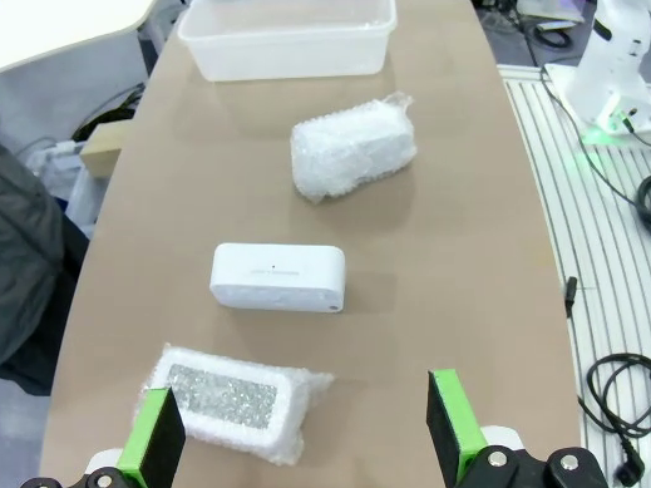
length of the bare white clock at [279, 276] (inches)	5.2
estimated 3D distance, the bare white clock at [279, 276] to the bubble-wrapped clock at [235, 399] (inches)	4.9
